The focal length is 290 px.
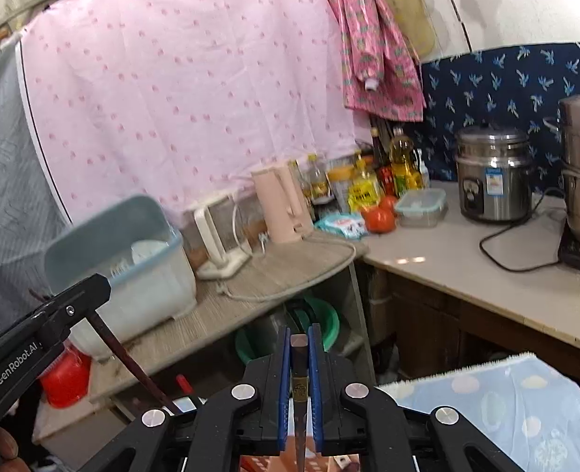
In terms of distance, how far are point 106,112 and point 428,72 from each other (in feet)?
3.638

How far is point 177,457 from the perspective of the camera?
0.185 ft

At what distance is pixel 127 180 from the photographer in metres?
0.762

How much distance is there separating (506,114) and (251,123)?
2.875 feet

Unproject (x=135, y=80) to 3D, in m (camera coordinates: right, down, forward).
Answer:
(-0.467, -0.483, 0.702)

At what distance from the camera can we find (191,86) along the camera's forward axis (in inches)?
31.59

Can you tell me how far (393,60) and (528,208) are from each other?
2.297 feet

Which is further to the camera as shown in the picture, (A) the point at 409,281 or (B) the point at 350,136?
(B) the point at 350,136

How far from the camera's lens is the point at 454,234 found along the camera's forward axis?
28.06 inches

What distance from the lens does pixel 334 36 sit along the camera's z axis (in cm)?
99.5

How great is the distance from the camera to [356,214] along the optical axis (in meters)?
0.936

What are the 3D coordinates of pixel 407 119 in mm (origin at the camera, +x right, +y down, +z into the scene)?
(462, -476, 1029)

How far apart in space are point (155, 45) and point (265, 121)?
1.559ft

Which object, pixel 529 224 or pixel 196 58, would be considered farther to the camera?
pixel 196 58

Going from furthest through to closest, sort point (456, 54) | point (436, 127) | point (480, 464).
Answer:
point (436, 127), point (456, 54), point (480, 464)

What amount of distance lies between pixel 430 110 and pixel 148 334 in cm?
123.9

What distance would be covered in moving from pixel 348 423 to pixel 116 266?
0.838 meters

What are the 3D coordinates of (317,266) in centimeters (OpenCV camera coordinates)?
(6.8, 7.6, 72.7)

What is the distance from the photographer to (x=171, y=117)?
31.23 inches

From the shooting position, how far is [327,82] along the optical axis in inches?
41.80

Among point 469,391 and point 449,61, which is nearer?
point 469,391

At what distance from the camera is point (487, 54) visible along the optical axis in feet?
2.135

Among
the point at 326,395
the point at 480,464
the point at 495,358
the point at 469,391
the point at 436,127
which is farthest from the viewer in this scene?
the point at 436,127
